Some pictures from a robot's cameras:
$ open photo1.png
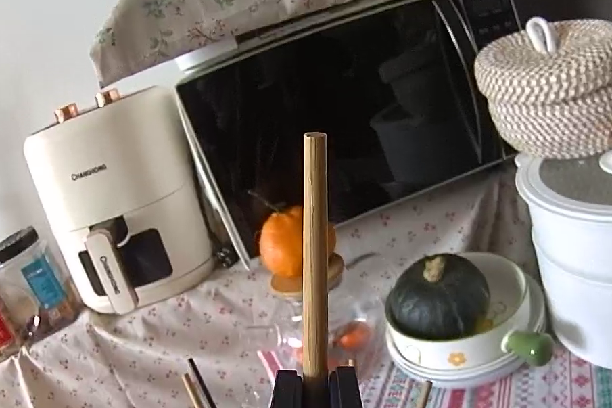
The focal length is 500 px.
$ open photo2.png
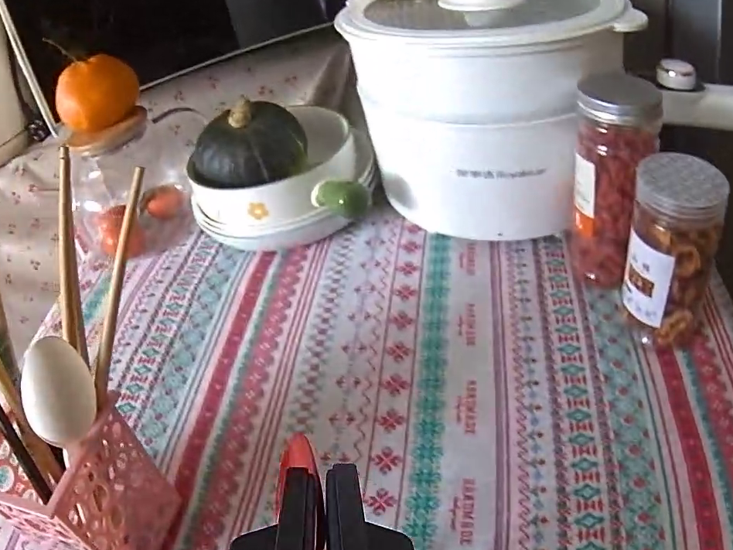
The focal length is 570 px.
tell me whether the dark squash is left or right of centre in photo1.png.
right
